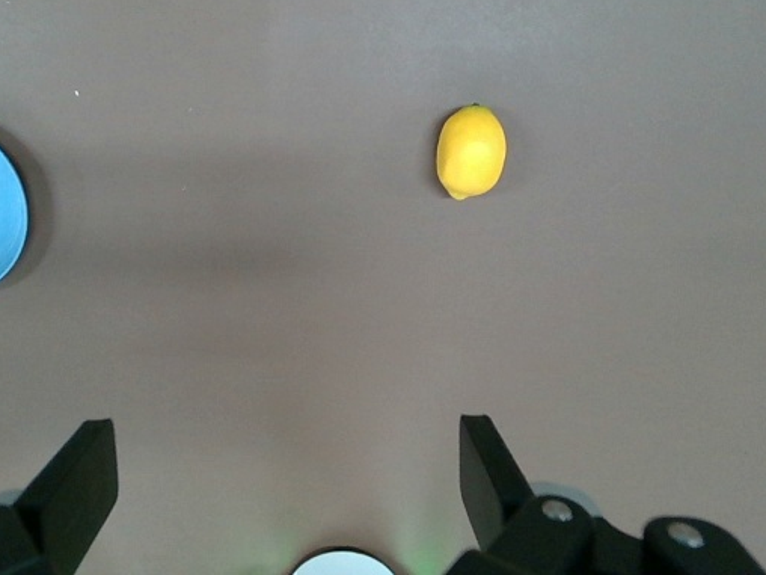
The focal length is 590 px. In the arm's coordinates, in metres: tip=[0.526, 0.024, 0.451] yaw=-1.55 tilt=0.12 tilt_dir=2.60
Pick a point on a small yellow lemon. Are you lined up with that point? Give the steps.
Small yellow lemon: pixel (471, 148)
Spot straight below the gripper: (338, 179)
Gap right in the picture ≈ 0.123 m
Gap up in the picture ≈ 0.037 m
Picture right, in the arm's axes = (cos(yaw), sin(yaw)) = (cos(-1.55), sin(-1.55)) = (0.021, -1.000)
Picture up, in the arm's axes = (-sin(yaw), cos(yaw)) = (1.000, 0.021)
Move = gap right × picture right + gap up × picture up = 0.123 × (0.021, -1.000) + 0.037 × (1.000, 0.021) = (0.040, -0.122) m
Target = tip + move = (0.526, 0.024) + (0.040, -0.122) = (0.566, -0.098) m
Distance to move = √(0.040² + (-0.122)²) = 0.128 m
Lined up (within 0.02 m)? 0.128 ≥ 0.02, so no
